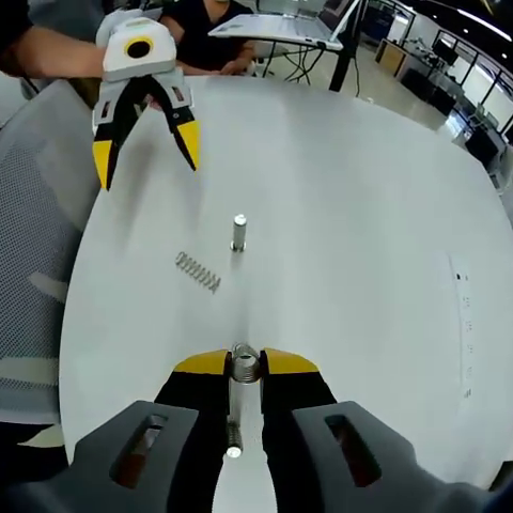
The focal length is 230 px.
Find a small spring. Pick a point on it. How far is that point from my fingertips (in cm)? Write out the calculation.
Where the fingertips would meet: at (246, 354), depth ≈ 12.5 cm
Small spring: at (187, 264), depth ≈ 23.6 cm
Forward = object depth − fingertip depth = 23.6 − 12.5 = 11.1 cm
Right of the fingertips ≈ -5.9 cm
Down from the fingertips ≈ -4.7 cm
Straight-line distance = √(forward² + right² + down²) = √(11.1² + (-5.9)² + (-4.7)²) = 13.4 cm
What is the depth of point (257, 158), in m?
0.308
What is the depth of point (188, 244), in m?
0.247
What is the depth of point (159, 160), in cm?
29.9
